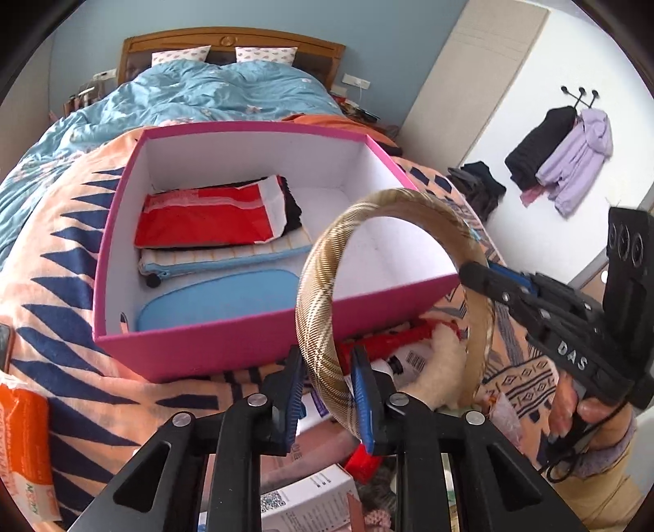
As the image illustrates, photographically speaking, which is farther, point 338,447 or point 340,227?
point 338,447

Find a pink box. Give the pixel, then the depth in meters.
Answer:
(254,336), 0.136 meters

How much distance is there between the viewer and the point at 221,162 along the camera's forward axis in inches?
10.12

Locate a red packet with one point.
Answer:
[209, 217]

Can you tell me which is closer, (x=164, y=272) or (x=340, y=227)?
(x=340, y=227)

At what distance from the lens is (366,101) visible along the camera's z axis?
1.75m

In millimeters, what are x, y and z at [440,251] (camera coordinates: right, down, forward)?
(114, -37, 237)

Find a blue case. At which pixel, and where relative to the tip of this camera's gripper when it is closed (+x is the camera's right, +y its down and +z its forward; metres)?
(217, 299), offset (-0.088, -0.026, 0.057)

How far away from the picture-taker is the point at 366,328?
0.21 meters

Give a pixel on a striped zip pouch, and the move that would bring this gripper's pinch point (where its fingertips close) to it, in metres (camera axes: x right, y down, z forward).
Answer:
(221,258), offset (-0.102, -0.063, 0.095)

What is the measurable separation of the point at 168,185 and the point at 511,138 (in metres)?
1.82

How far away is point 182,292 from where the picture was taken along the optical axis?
180mm

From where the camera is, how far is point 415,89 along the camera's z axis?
1.69m

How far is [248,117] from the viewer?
750mm

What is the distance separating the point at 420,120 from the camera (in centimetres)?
180.3

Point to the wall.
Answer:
(572, 164)

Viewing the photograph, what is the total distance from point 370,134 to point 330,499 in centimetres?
92.8

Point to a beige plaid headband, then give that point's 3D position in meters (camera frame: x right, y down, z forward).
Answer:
(315, 295), at (-0.005, 0.003, 0.103)

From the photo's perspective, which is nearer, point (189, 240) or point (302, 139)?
point (189, 240)

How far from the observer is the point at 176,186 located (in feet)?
0.84

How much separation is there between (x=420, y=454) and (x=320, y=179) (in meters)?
0.36

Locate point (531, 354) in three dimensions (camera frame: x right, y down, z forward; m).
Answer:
(0.367, 0.120, 0.334)

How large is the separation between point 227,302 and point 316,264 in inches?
4.49
